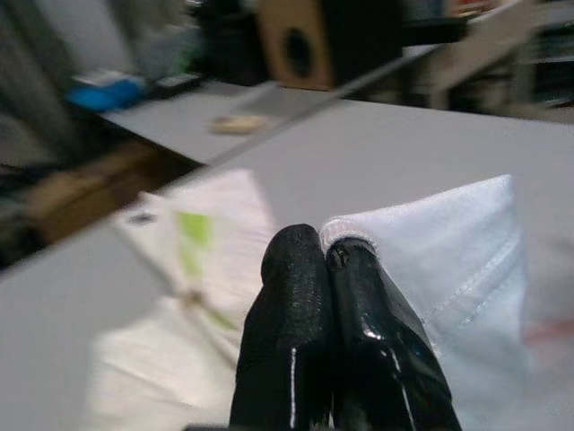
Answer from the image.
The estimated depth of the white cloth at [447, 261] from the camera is 4.2 inches.
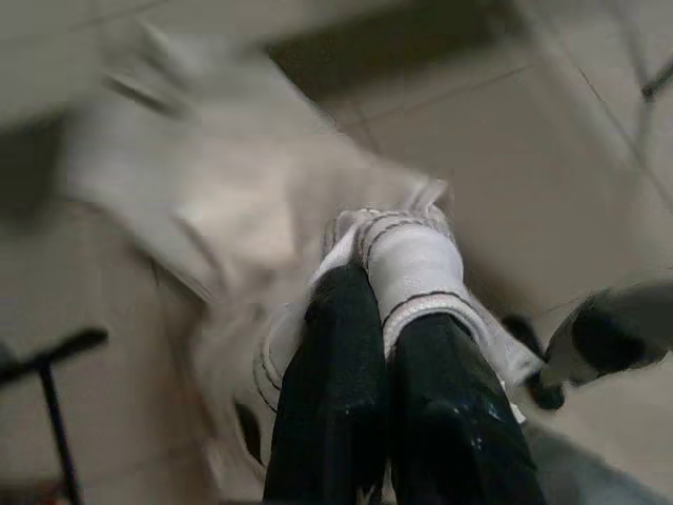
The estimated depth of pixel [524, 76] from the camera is 38.3 inches.
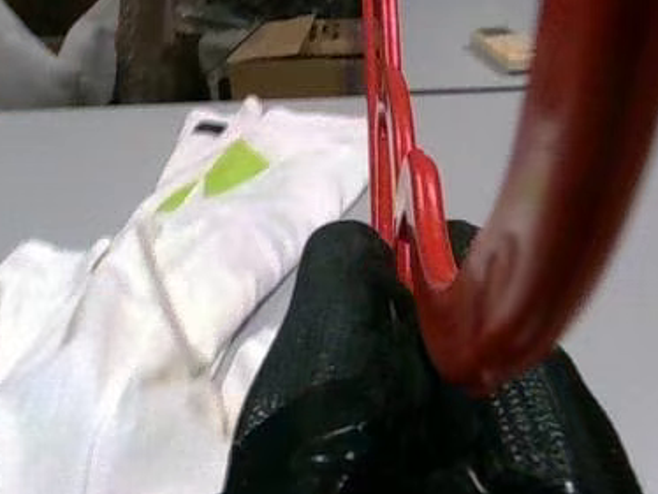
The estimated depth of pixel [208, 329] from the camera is 14.9 inches.
